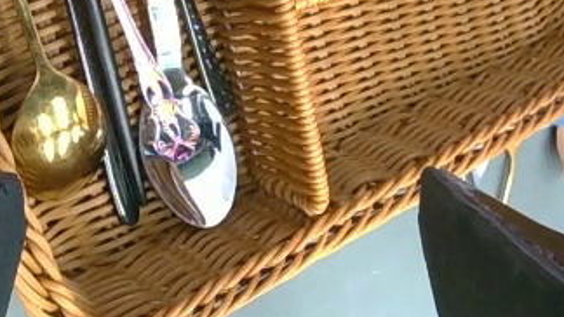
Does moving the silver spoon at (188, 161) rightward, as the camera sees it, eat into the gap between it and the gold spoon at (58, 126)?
no

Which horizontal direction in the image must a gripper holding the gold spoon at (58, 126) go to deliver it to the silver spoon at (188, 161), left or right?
right

